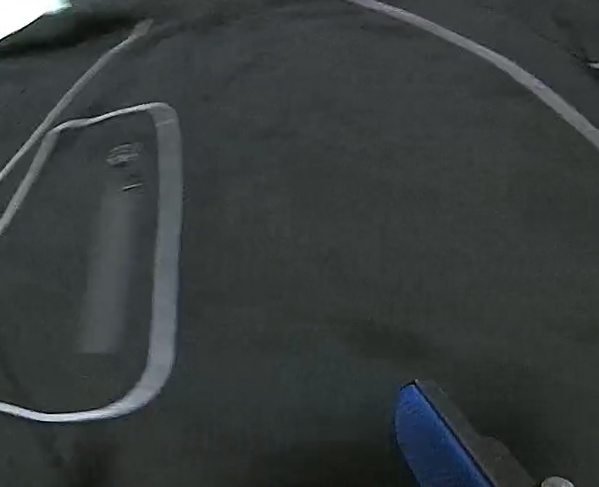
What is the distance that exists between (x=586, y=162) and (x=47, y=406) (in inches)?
9.07

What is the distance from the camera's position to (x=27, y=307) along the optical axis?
19.3 centimetres

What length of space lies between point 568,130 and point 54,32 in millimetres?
307

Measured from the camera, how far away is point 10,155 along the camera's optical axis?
0.811 ft

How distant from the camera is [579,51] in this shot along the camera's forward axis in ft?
0.762

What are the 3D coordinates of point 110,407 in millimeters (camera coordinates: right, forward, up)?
(-63, 165, -57)

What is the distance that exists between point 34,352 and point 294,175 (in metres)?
0.126

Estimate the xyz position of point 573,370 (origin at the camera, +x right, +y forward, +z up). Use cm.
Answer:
(8.7, 14.3, -3.8)

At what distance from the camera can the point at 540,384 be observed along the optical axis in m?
0.142

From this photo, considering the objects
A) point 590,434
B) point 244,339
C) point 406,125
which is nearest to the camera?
point 590,434

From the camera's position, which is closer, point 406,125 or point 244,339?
point 244,339

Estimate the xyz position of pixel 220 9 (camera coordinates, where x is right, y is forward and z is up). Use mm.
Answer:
(-42, 290, 140)

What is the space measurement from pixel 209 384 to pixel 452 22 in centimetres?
21.9

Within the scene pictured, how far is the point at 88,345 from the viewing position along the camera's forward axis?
18.1 centimetres

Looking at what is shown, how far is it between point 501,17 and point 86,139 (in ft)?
0.768

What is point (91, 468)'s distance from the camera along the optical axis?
0.152 meters

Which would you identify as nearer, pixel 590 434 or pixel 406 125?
pixel 590 434

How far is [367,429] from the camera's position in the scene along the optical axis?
0.482ft

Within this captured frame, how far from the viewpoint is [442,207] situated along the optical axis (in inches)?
7.49

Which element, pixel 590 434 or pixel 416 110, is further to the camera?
pixel 416 110

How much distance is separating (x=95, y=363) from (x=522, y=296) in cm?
15.1

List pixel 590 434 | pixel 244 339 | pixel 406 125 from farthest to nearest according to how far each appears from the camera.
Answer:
pixel 406 125 > pixel 244 339 > pixel 590 434

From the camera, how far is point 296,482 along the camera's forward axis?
14.2 cm
